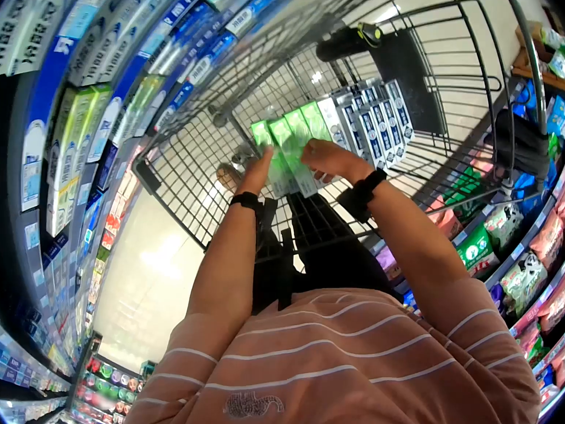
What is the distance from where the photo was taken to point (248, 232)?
407 mm

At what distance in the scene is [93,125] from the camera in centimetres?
31.4

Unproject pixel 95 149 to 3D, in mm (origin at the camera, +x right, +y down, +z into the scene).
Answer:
(-437, -148, 375)

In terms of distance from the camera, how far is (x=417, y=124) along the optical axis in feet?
1.544

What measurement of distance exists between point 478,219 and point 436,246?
0.991 meters

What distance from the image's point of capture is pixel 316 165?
15.81 inches

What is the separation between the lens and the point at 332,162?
0.365m

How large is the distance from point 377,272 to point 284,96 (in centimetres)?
54.4

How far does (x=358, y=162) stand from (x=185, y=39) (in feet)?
1.732

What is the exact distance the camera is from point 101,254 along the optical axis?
1078 millimetres

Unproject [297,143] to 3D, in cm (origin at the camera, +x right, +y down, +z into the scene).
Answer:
(3.7, -17.3, 55.0)

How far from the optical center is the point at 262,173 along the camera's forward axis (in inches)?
19.34

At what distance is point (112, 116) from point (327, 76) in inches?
23.16

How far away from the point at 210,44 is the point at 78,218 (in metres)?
0.706

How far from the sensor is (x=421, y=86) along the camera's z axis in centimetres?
38.2

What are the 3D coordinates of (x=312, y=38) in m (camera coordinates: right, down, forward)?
(0.093, -0.503, 0.504)

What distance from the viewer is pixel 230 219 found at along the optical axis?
0.401m

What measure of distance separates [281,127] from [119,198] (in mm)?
822
